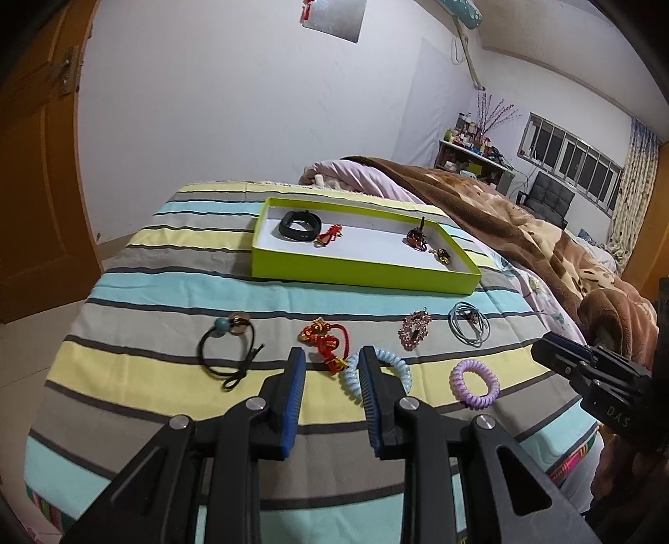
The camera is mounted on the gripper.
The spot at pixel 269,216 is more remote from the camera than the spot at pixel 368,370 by 25.9cm.
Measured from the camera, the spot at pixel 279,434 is 6.8cm away.
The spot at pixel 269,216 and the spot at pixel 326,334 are 22.0cm apart.
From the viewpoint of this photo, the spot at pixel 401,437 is 6.8cm away.
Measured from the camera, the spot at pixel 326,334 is 21.5cm away.
